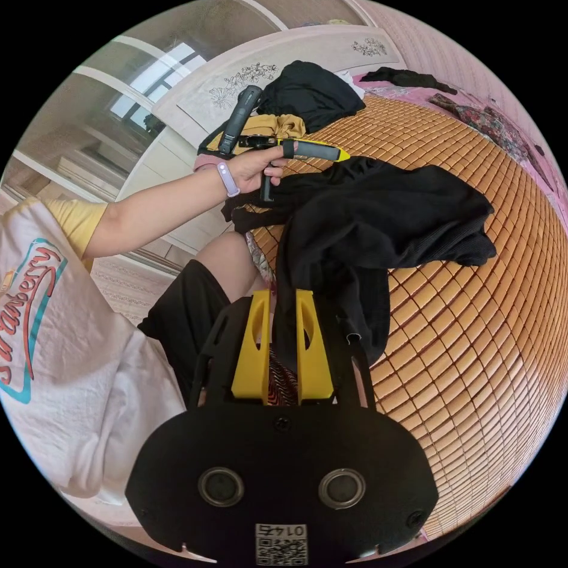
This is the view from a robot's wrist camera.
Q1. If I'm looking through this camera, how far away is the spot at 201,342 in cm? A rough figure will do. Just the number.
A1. 26

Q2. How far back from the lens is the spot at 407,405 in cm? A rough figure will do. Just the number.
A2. 14

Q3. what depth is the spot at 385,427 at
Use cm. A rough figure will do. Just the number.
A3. 4

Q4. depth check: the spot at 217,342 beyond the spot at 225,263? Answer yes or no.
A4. No

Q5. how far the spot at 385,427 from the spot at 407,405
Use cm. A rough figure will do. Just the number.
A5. 19

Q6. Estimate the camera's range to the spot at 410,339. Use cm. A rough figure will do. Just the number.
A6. 17

